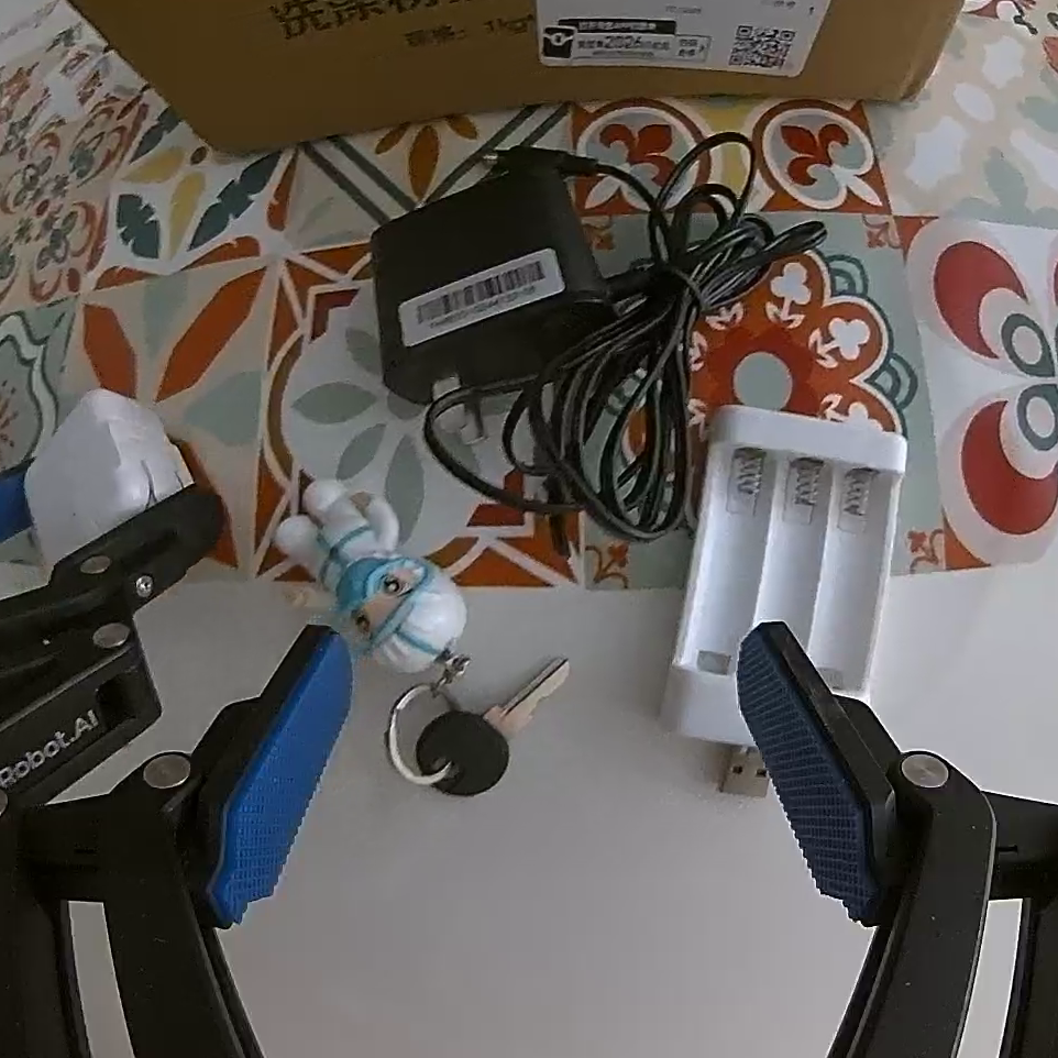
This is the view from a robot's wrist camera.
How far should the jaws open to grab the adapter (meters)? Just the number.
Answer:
0.051
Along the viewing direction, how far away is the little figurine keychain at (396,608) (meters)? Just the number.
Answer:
0.140
